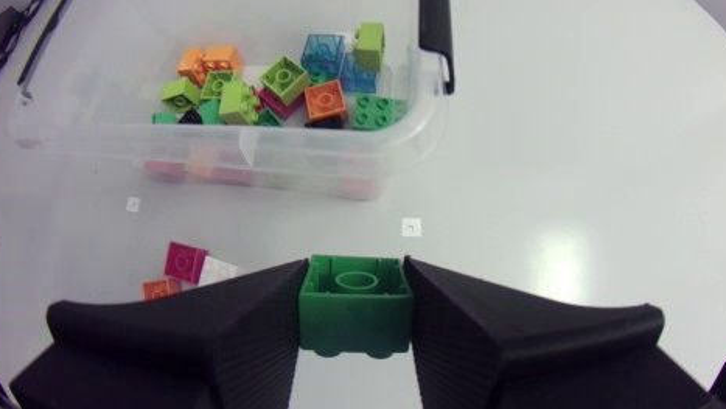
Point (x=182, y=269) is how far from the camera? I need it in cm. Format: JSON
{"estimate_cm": 27.6}

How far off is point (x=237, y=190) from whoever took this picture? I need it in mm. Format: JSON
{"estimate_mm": 308}

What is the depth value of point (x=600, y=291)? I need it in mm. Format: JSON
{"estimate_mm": 259}

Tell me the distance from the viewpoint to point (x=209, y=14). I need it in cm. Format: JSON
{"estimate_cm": 26.6}

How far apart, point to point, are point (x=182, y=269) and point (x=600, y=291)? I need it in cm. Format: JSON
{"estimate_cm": 36.8}

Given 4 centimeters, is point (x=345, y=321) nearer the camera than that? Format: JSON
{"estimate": false}

